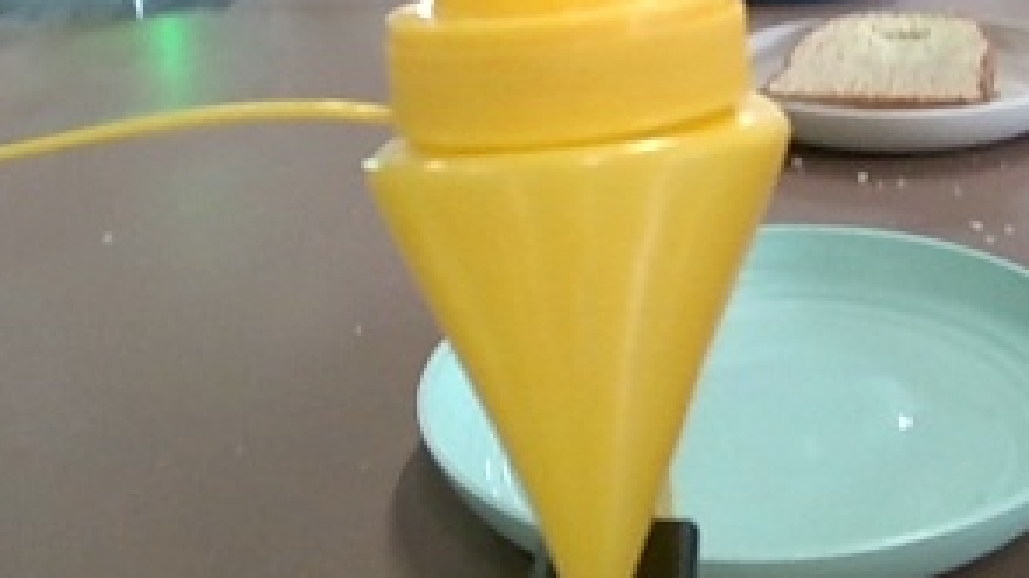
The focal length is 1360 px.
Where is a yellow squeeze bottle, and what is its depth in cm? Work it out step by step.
Pixel: (575, 173)
Edge pixels: (383, 149), (740, 264)
Size in pixels = √((740 - 383)² + (264 - 149)²) = 375 px
Actual size ≈ 3.8 cm
Distance from the camera = focal length × actual size / size in pixels = 1360 × 3.8 / 375 = 13.8 cm
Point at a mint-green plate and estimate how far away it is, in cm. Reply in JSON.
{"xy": [908, 397], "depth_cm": 40.3}
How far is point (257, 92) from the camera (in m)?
0.80
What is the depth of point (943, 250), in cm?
45.8
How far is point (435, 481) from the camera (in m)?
0.38
